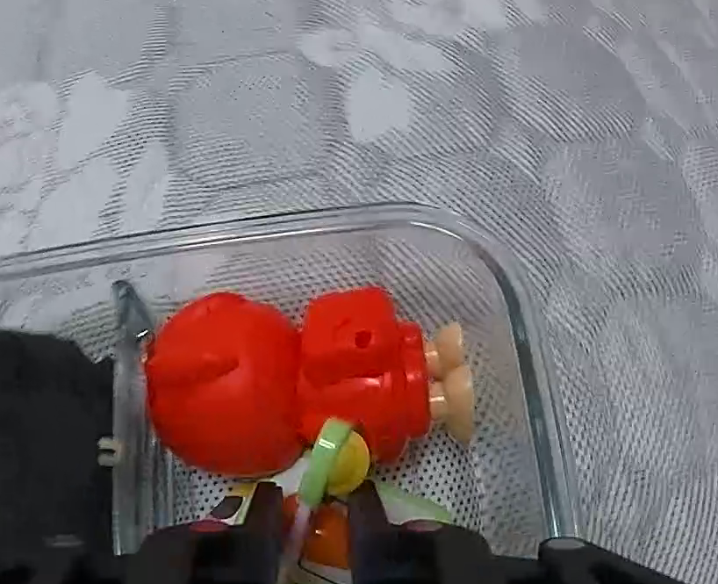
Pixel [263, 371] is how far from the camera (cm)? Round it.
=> 19 cm.
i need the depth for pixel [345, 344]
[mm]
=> 193 mm from the camera.
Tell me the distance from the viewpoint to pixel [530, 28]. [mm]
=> Roughly 319 mm.
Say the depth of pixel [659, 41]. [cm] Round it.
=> Roughly 31 cm from the viewpoint.
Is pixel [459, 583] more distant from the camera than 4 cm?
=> Yes
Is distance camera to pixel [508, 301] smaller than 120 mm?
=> No
